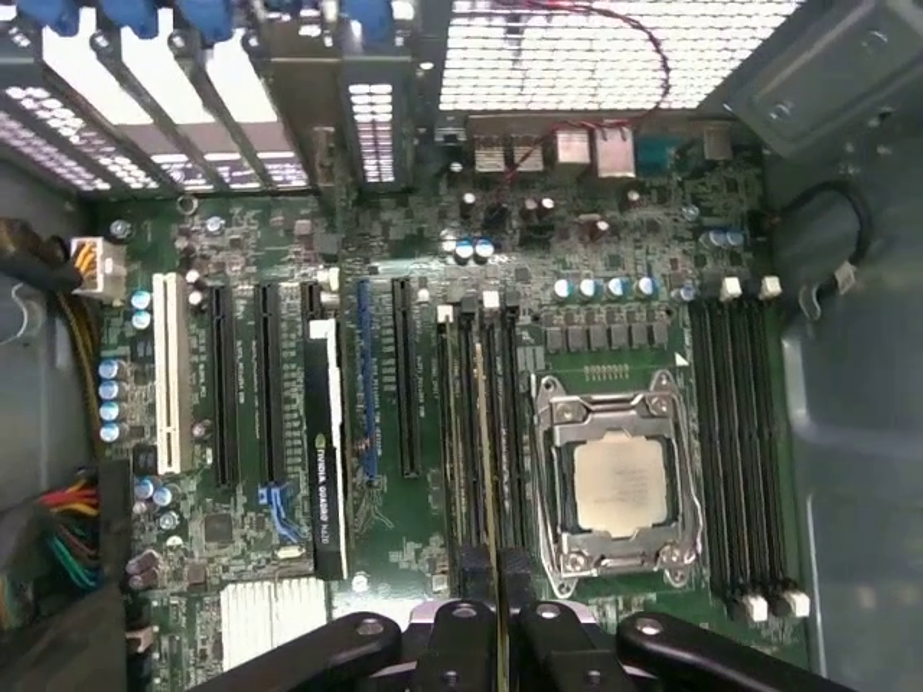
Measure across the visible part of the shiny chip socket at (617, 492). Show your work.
True span ~ 8.2 cm
Edge pixels: (614, 394), (621, 573)
Apparent span = sqrt((621 - 614)**2 + (573 - 394)**2) = 179 px
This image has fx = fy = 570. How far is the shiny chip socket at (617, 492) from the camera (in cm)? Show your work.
Distance from the camera = focal length * true span / apparent span = 570 * 8.2 / 179 = 26.1 cm
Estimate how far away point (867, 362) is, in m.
0.23
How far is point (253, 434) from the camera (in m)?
0.26
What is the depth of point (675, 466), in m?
0.27
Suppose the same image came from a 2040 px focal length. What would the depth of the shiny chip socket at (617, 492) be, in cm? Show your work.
Distance from the camera = focal length * true span / apparent span = 2040 * 8.2 / 179 = 93.5 cm
